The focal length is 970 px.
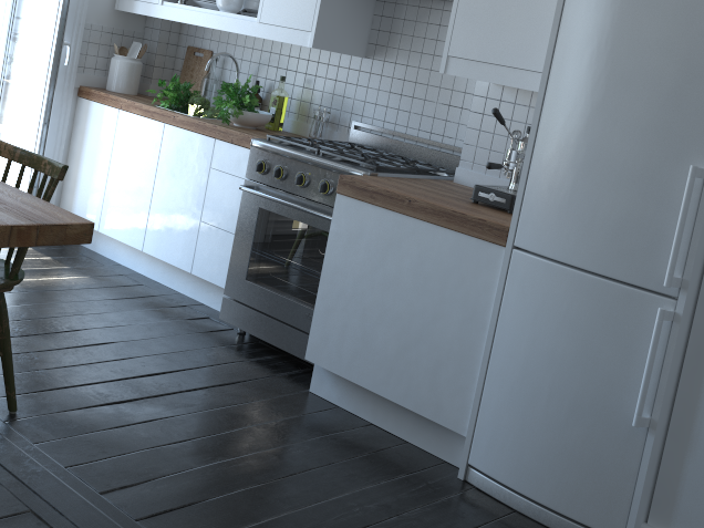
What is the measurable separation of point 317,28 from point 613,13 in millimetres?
1800

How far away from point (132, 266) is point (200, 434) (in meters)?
2.07

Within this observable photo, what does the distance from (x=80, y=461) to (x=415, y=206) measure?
1379 mm

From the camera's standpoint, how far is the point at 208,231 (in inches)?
186

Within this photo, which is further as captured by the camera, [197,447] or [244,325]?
[244,325]

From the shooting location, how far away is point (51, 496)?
276cm

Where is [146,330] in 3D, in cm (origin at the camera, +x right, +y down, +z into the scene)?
(-89, 28, 430)

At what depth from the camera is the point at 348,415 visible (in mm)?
3778

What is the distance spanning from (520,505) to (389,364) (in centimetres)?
68

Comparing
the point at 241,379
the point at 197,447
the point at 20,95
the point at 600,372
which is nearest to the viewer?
the point at 600,372

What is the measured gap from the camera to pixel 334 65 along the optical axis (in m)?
4.84

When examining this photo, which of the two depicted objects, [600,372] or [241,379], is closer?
[600,372]

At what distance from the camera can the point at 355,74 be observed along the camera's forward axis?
4745 mm

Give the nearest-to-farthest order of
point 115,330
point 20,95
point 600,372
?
point 600,372, point 115,330, point 20,95

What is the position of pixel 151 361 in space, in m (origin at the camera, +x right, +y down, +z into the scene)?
(-0.79, 0.38, 3.94)

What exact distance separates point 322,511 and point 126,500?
1.86ft

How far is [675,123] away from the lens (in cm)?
282

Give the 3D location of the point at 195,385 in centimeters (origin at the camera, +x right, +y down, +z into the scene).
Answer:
(-59, 45, 378)

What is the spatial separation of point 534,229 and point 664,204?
0.45 meters

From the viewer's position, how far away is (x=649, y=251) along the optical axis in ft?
9.51

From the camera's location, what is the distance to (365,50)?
4.69 m

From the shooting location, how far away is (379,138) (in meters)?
4.64

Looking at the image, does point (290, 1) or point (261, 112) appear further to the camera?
point (261, 112)
